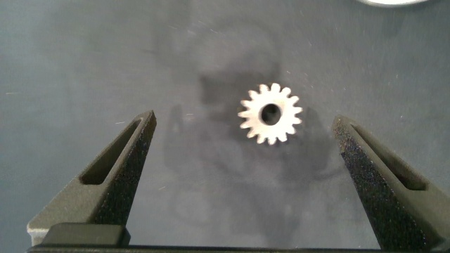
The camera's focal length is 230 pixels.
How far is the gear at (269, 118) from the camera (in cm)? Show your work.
Actual size ≈ 3.9 cm
Endpoints: (268, 142), (272, 85)
Size in pixels = √((272 − 268)² + (142 − 85)²) = 57 px
Depth = focal length × actual size ÷ size in pixels = 230 × 3.9 ÷ 57 = 15.7 cm
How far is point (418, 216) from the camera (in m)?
0.07
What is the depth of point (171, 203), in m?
0.20
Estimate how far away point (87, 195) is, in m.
0.07
